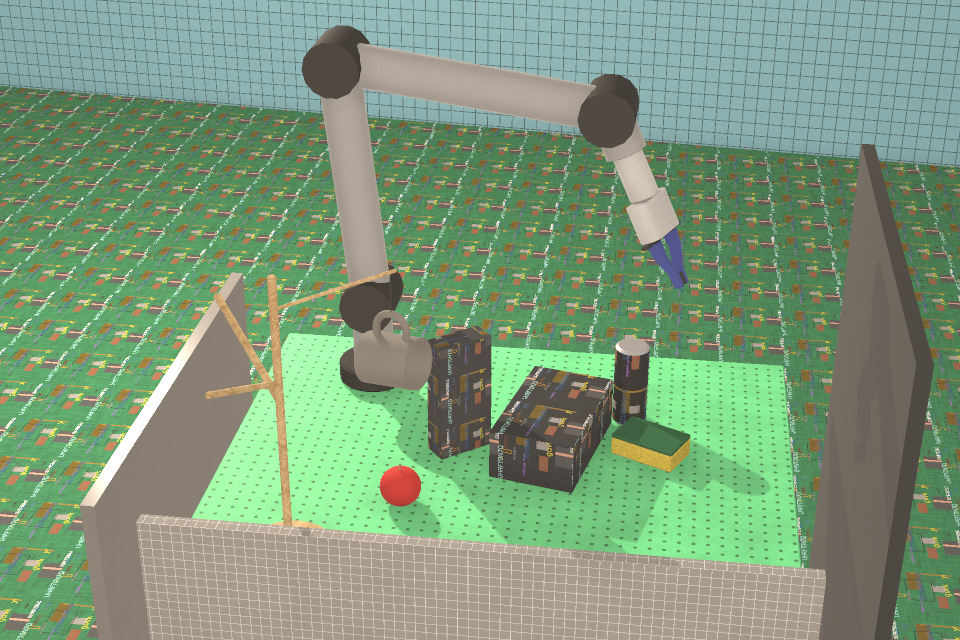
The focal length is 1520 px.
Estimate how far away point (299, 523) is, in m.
2.133
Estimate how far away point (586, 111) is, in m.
2.267
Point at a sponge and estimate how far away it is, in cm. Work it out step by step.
Position in the image: (650, 443)
Edge pixels: (615, 431), (686, 455)
Apparent size = sqrt((686 - 615)^2 + (455 - 431)^2) = 75 px
True size: about 11.3 cm
Depth = focal length * true size / apparent size = 1520 * 11.3 / 75 = 229.0 cm
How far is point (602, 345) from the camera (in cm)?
395.3
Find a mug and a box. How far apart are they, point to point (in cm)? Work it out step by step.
Mug: pixel (393, 356), depth: about 192.1 cm
Box: pixel (459, 392), depth: about 227.1 cm
Offset in the image plane: about 10.0 cm
Depth offset = 227.1 - 192.1 = 35.0 cm
Distance = sqrt(offset in the image plane^2 + depth offset^2) = sqrt(10.0^2 + 35.0^2) = 36.4 cm
